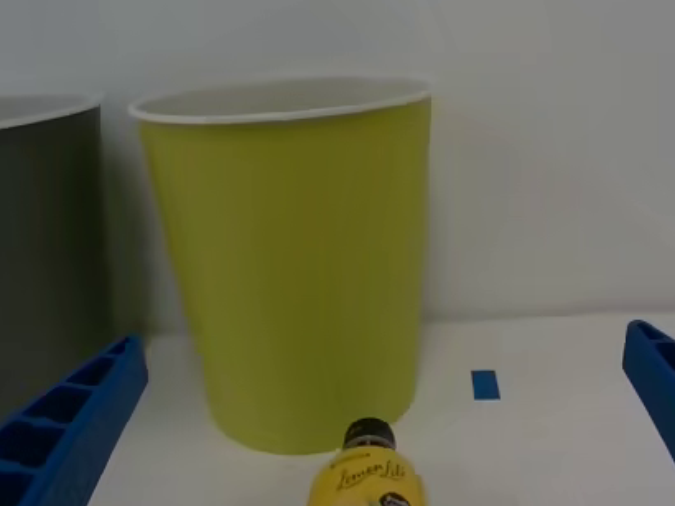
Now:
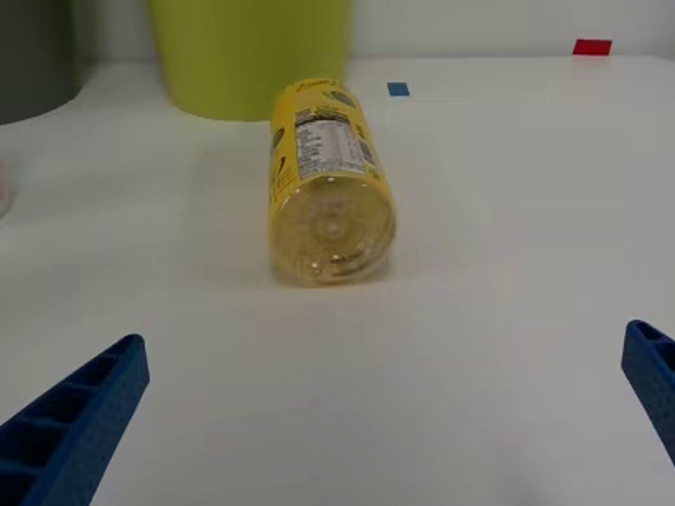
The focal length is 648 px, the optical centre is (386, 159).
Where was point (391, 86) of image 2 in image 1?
[475, 376]
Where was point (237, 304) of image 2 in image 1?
out of view
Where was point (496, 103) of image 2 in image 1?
[612, 411]
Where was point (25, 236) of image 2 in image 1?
out of view
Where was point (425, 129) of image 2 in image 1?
[519, 473]
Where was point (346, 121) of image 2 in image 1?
out of view
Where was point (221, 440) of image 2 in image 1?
out of view
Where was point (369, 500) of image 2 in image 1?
out of view
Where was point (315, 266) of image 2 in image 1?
out of view
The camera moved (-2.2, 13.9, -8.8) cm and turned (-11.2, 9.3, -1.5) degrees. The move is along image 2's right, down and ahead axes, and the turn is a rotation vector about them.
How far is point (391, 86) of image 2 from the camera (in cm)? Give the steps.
In image 1: (475, 376)
Lens distortion: small
Without the rotation = (475, 376) rotated by (11.2, -9.3, 1.5) degrees = (364, 242)
Shift in y = 242 - 86 = 156 px
Pixels from centre = 242 - 159 = 83 px
Depth = (focal length × move down - pixels from centre × move ahead) / shift = (648 × 13.9 - 83 × (-8.8)) / 156 = (9007.2 - (-730.4)) / 156 = 9737.6 / 156 = 62.4 cm
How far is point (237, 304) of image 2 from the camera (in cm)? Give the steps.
In image 1: out of view, so can't triangulate
Depth ≈ 31.9 cm
